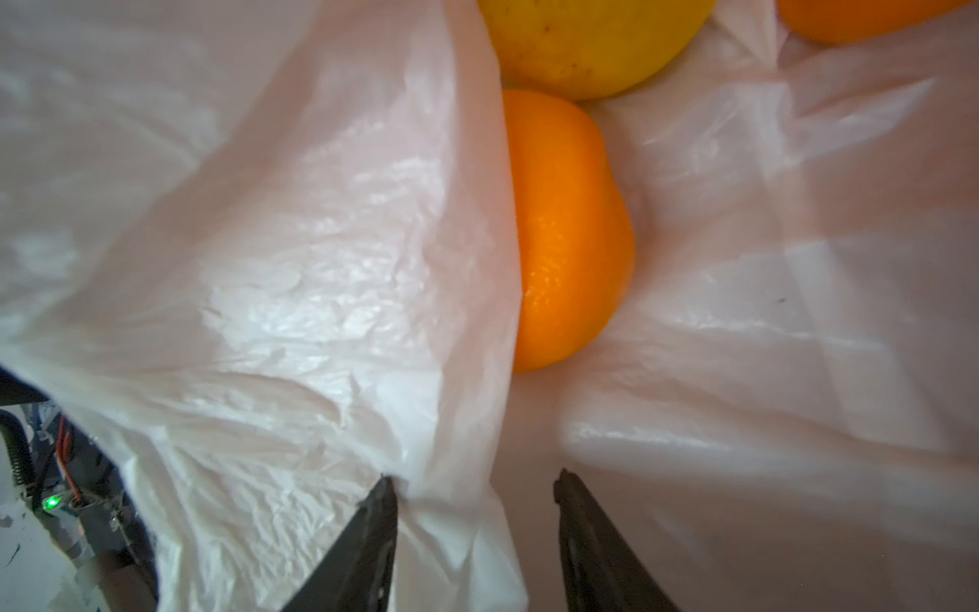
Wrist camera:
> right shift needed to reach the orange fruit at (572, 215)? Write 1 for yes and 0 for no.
1
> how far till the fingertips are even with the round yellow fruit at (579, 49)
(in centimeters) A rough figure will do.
Estimated 4 centimeters.
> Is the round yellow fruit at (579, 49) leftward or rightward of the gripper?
I'm going with right.
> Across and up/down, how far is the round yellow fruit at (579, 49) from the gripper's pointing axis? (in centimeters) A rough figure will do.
Move the gripper 3 centimeters right and 10 centimeters up.
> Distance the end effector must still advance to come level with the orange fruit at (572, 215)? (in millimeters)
Still 13 millimeters.
